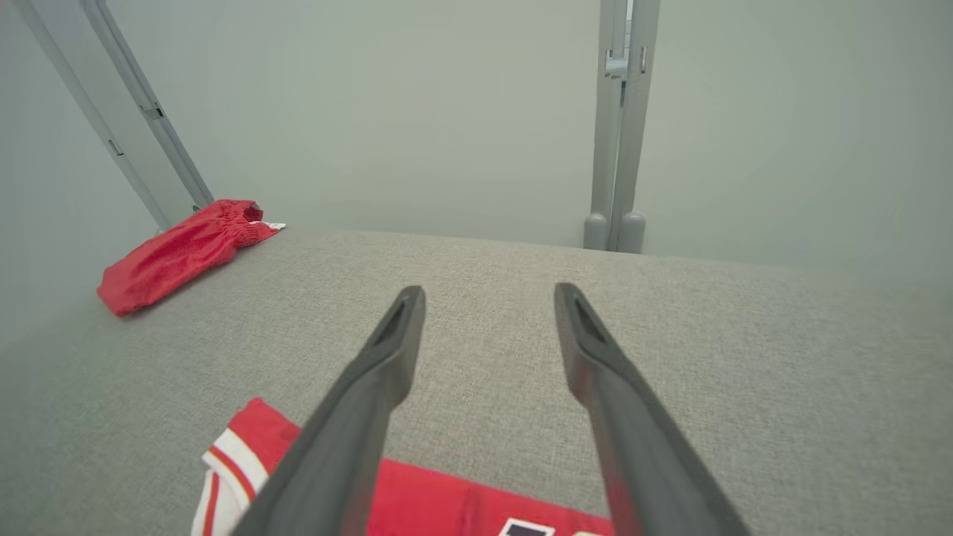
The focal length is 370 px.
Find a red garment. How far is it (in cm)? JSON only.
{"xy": [196, 246], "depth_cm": 41.8}
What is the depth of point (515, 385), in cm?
23.3
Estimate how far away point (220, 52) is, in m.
0.664
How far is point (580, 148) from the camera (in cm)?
55.5
